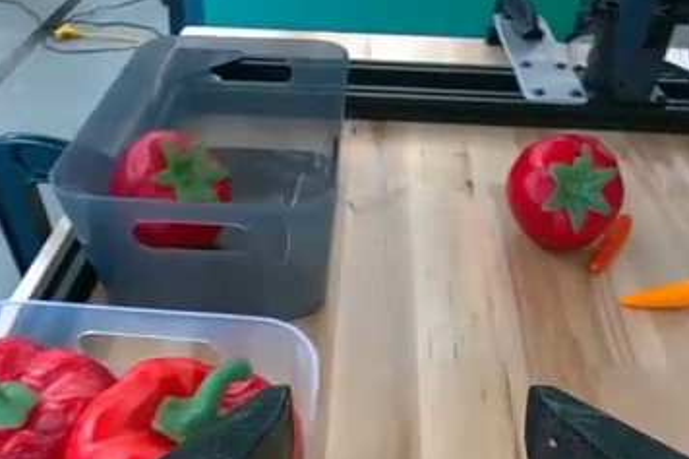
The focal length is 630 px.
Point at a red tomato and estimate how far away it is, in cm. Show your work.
Pixel: (564, 181)
Edges: (508, 192), (622, 192)
Span in pixels = 622 − 508 = 114 px
Real span ≈ 6.4 cm
Depth = focal length × real span ÷ span in pixels = 630 × 6.4 ÷ 114 = 35.4 cm
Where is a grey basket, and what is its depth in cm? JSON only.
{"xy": [246, 91], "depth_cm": 43.8}
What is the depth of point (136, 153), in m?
0.330
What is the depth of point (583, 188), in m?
0.354
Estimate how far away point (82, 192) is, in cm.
31.3
